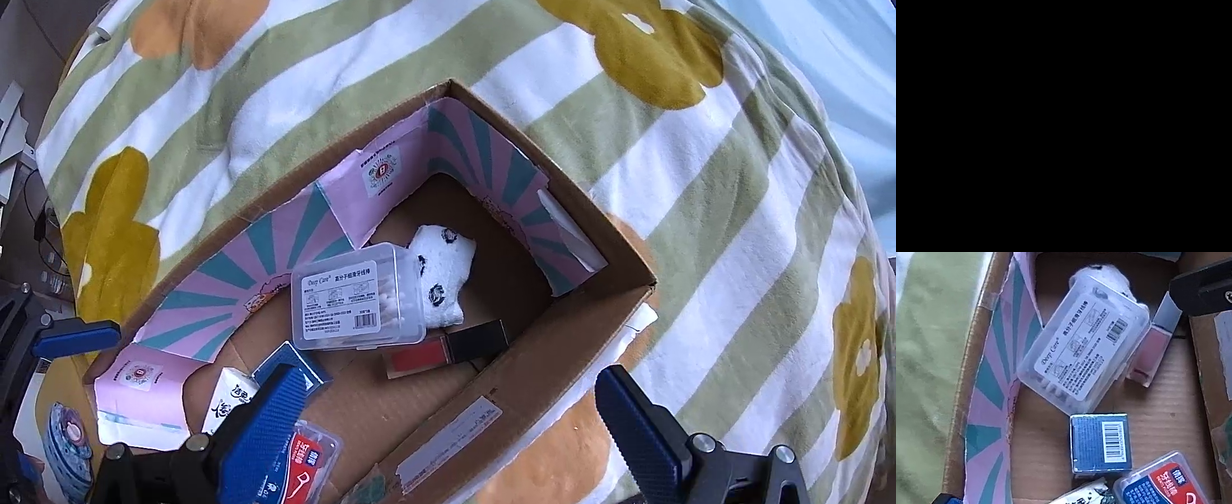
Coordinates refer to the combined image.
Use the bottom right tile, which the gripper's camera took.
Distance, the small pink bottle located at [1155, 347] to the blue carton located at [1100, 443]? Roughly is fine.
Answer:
Estimated: 9 cm.
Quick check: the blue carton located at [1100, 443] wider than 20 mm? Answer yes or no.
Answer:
Yes
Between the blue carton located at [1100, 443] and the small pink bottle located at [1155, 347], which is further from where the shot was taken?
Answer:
It would be the small pink bottle.
